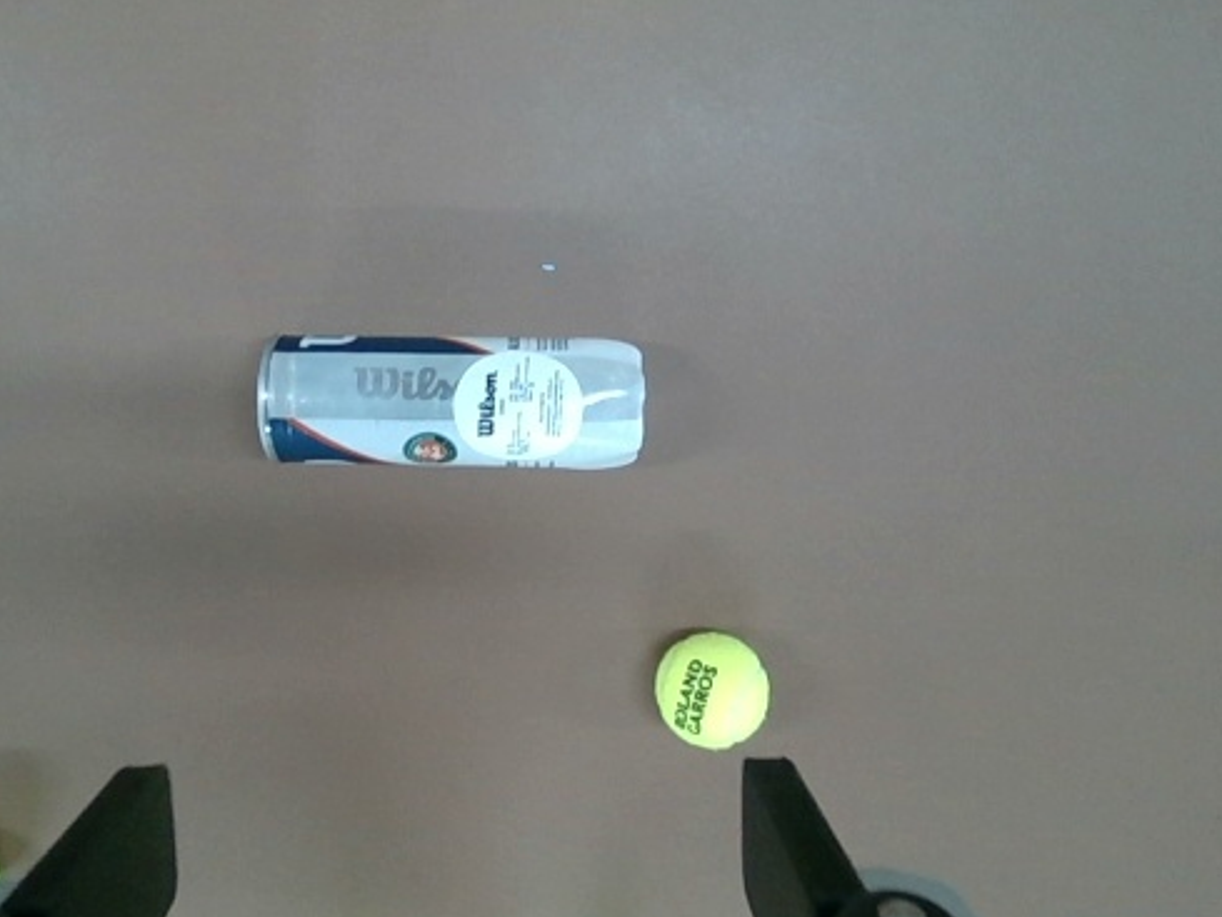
| the can at <343, 401> width estimate | 3 inches |
| the can at <343, 401> long side | 8 inches |
| depth reading for the can at <343, 401> | 21 inches |
